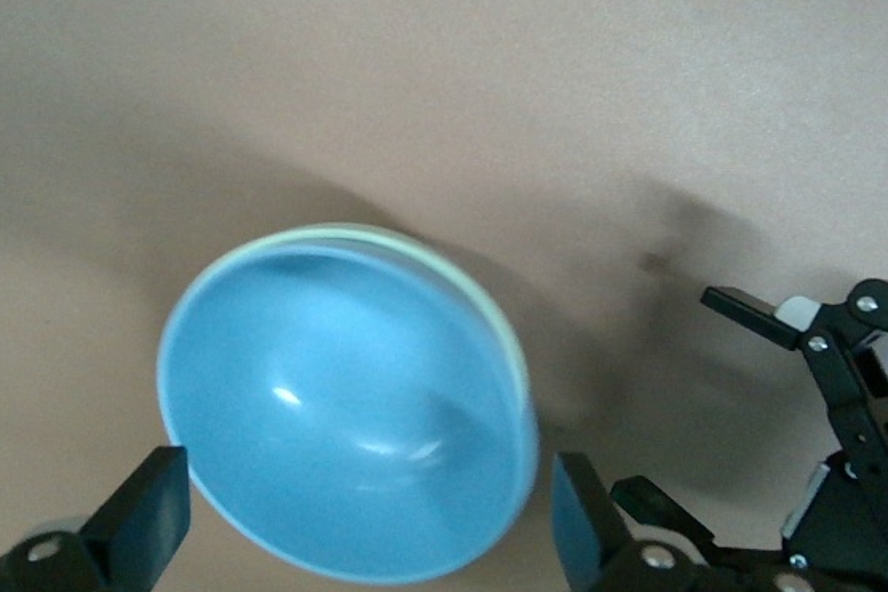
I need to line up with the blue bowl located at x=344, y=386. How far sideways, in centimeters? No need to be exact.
Maybe 2 centimeters to the left.

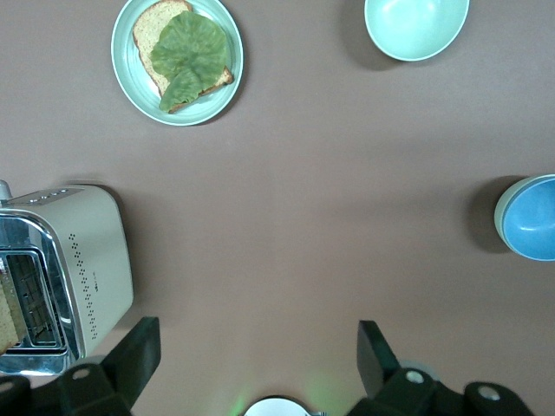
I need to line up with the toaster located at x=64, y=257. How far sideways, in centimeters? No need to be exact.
Maybe 27 centimeters to the left.

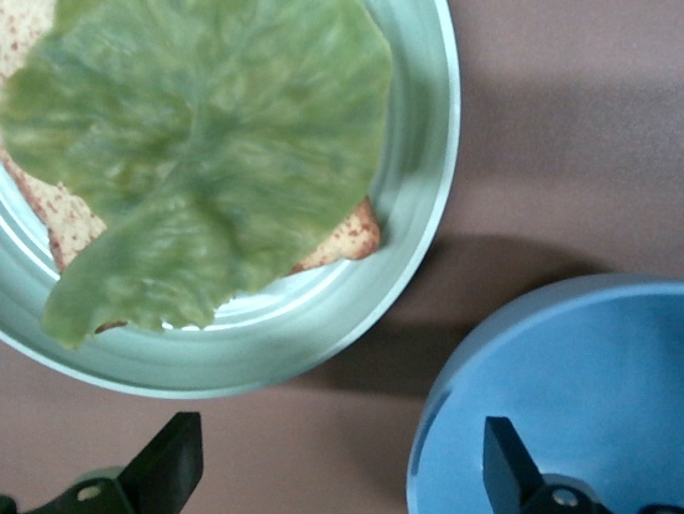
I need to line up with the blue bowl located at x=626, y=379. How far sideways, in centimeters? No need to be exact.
Maybe 11 centimeters to the right.

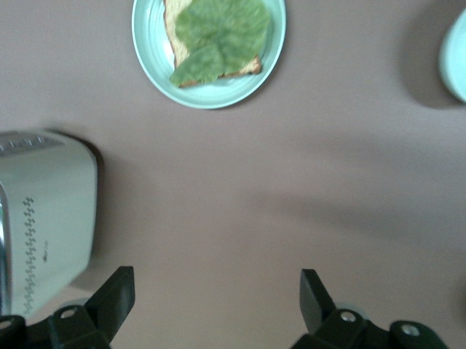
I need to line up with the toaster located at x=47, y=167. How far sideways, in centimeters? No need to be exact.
Maybe 23 centimeters to the left.

